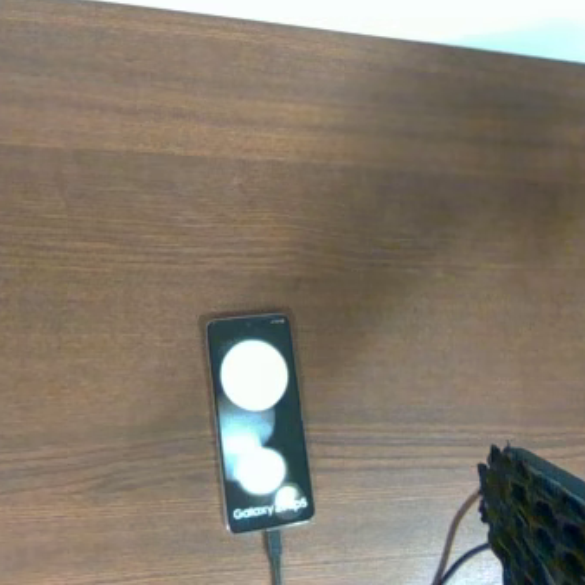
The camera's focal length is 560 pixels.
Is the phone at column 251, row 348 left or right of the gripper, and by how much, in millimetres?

Right by 14 mm

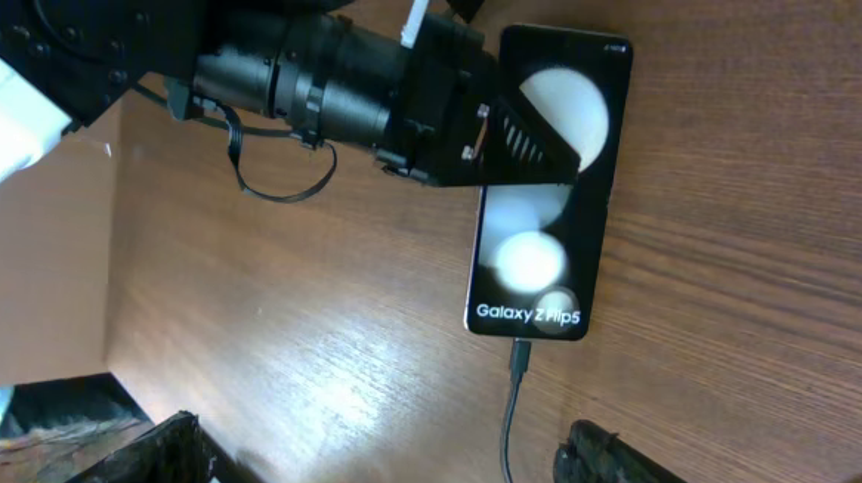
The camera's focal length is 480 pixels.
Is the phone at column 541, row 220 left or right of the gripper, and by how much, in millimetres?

Right by 85 mm

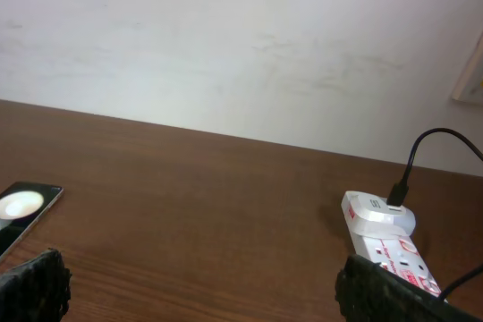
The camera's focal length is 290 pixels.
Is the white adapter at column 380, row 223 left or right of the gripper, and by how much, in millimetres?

Right by 198 mm

